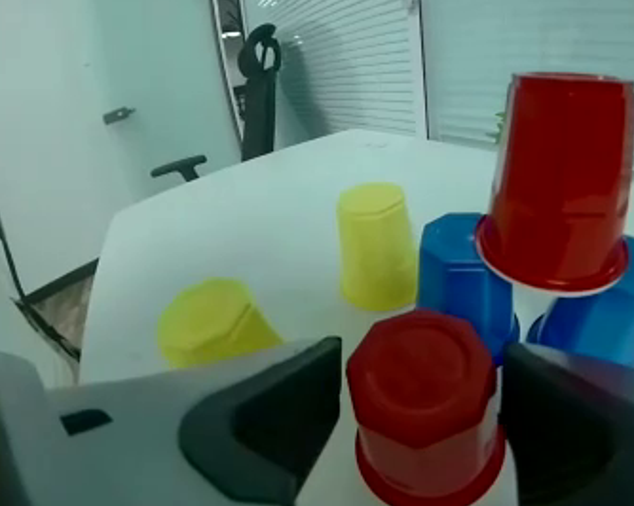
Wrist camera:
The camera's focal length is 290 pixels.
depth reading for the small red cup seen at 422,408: 69 mm
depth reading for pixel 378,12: 492 mm
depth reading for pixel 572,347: 95 mm
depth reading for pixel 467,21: 337 mm
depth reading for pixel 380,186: 199 mm
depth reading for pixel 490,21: 303 mm
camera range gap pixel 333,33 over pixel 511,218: 571 mm
